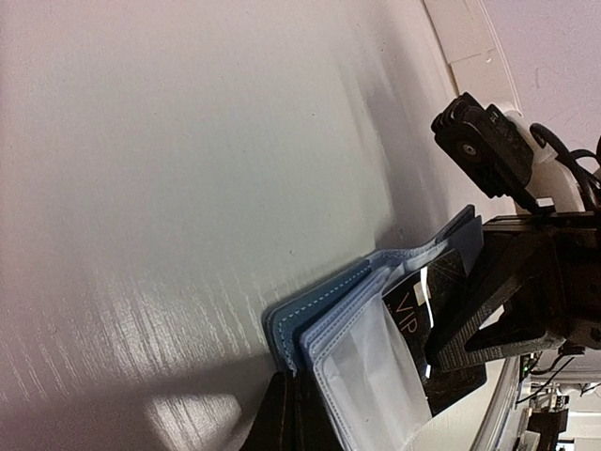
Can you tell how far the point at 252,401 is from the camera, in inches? Around 3.5 inches
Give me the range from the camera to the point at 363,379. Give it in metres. Around 0.116 metres
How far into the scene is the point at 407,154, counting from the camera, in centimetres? Around 18.0 centimetres
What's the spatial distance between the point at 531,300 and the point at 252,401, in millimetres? Around 143 millimetres
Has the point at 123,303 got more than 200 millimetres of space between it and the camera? Nope
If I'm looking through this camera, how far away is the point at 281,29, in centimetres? Around 11.8 centimetres
